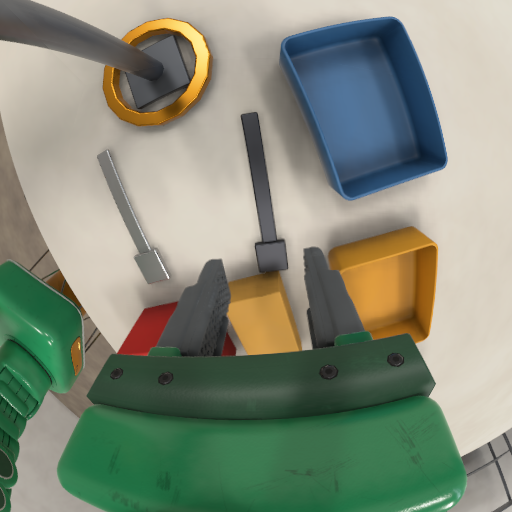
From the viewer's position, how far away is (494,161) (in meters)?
0.20

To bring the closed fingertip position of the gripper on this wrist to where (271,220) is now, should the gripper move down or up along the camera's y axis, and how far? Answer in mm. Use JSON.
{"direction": "up", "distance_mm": 46}

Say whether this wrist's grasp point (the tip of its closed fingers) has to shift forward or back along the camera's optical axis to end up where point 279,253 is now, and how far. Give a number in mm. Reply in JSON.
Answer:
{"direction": "forward", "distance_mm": 106}

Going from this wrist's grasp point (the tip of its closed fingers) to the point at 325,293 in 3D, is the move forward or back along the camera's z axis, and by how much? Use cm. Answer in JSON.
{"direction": "back", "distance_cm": 5.3}

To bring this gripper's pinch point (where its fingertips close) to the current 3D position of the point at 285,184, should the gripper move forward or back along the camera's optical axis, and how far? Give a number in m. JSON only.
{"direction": "forward", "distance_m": 0.083}

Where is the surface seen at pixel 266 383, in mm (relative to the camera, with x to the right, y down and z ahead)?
(3, 31, 56)

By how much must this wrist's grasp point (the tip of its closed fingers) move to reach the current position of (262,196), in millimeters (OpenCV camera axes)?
(1, -68, 85)

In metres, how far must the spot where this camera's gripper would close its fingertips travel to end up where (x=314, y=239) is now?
0.12

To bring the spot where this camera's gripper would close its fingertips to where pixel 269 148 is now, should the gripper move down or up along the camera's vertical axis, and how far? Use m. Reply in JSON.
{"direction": "up", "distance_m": 0.111}

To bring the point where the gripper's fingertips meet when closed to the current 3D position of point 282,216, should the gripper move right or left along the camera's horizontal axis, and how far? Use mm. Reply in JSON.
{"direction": "right", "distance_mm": 21}

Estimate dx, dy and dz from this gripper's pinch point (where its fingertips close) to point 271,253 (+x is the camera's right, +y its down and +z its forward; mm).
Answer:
(10, -13, 106)

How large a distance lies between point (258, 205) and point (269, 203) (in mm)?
11

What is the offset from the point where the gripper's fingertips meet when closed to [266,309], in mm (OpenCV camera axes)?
(5, 43, 94)

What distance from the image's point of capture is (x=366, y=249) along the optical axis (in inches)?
9.11

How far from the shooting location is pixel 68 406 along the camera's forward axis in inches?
96.41

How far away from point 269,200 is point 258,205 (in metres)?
0.01

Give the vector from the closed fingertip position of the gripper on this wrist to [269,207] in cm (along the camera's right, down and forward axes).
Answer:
(0.7, -5.8, 9.0)

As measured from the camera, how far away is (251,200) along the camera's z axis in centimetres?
24.5

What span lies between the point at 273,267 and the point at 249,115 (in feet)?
0.51

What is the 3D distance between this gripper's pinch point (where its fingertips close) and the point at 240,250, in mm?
120
